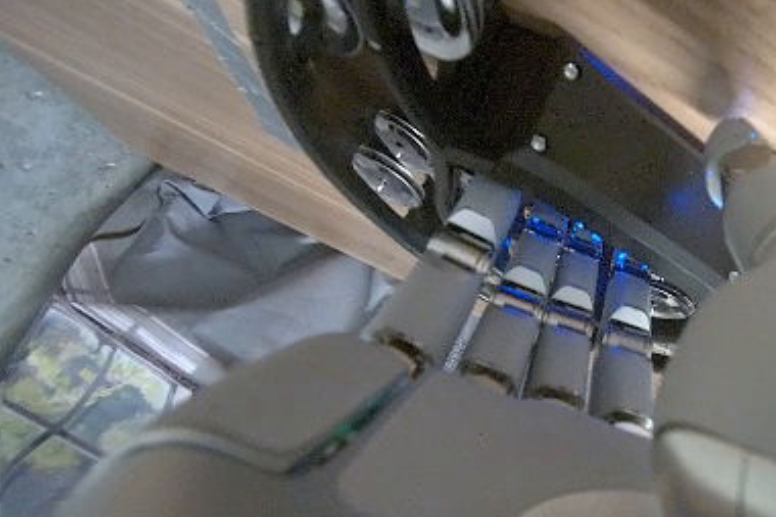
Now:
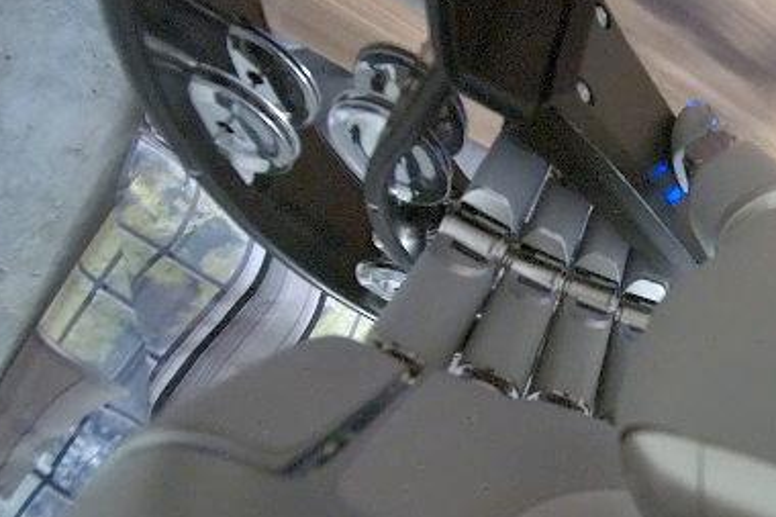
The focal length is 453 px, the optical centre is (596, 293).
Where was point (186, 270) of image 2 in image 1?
[79, 449]
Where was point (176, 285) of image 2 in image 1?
[65, 466]
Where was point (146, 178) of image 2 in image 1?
[49, 348]
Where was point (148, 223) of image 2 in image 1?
[40, 398]
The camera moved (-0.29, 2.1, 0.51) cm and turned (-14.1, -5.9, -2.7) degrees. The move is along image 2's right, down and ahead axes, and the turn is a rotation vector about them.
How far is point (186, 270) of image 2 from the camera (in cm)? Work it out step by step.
Match in image 1: (79, 449)
Lens distortion: small, but non-square pixels can throw off triangulation
Depth by eye ≈ 45.0 cm
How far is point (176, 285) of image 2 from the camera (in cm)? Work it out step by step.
Match in image 1: (65, 466)
Lens distortion: small, but non-square pixels can throw off triangulation
Depth by eye ≈ 44.5 cm
